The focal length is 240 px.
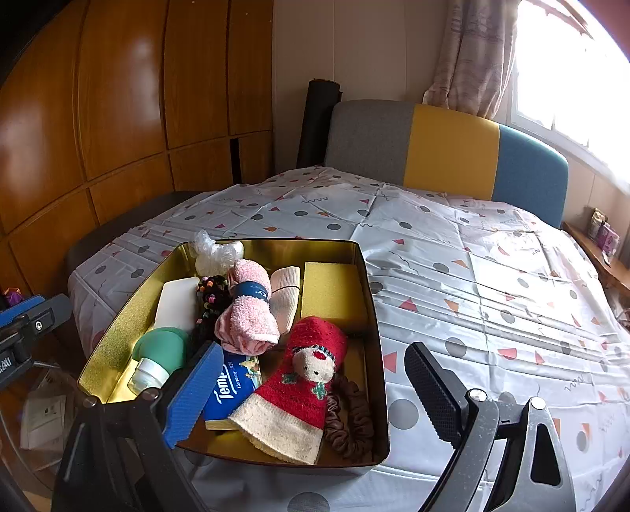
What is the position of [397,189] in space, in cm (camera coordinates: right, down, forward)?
(26.2, -26.7, 69.0)

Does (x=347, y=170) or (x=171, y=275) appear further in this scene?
(x=347, y=170)

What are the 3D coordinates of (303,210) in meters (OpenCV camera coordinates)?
(-0.023, -0.149, 0.548)

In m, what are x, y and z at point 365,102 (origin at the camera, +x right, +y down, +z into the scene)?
(0.233, -0.767, 0.863)

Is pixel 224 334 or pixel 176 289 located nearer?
pixel 224 334

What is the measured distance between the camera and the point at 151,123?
65.4 centimetres

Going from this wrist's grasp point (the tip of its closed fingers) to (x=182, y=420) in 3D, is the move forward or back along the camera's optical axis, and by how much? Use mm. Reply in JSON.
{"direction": "back", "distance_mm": 64}

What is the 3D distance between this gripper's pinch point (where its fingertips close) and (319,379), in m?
0.061

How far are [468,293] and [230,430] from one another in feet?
1.196

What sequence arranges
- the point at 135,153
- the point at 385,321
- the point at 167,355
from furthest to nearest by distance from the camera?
the point at 135,153, the point at 385,321, the point at 167,355

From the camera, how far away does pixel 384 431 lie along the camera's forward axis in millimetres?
130

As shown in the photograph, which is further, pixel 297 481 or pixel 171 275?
pixel 171 275

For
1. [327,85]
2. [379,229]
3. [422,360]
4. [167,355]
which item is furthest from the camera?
[327,85]

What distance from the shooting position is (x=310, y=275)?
0.951ft

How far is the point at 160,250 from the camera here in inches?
16.53

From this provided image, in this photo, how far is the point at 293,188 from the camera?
27.52 inches

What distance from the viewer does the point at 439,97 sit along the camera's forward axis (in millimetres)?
771

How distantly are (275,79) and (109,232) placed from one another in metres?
1.288

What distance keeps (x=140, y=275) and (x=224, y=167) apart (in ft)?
3.128

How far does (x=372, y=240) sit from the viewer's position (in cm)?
43.3

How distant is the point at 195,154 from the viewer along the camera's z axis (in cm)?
92.8

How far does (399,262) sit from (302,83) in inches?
52.01

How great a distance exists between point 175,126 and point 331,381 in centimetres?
109.9

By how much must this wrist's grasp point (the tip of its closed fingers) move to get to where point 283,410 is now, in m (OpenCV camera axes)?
(-0.023, 0.062, 0.028)

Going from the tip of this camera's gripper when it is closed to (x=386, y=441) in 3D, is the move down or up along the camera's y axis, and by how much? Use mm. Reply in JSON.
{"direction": "down", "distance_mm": 69}

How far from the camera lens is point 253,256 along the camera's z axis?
13.63 inches

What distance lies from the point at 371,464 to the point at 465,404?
86 mm
